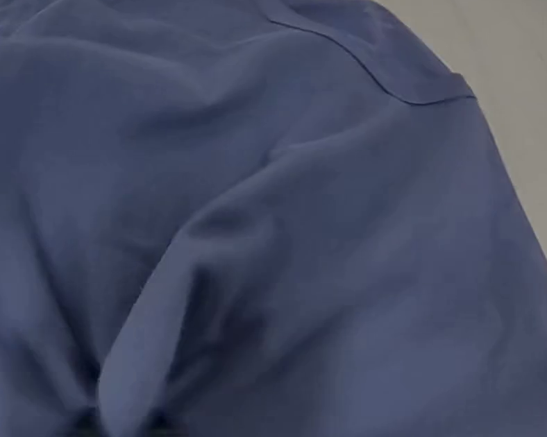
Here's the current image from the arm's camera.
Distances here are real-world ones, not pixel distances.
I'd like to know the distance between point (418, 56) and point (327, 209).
13.9 cm
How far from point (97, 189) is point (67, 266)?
2.9 cm
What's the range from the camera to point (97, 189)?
12.4 cm
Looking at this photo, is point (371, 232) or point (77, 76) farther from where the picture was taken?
Point (371, 232)
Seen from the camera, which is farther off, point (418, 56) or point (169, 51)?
Point (418, 56)
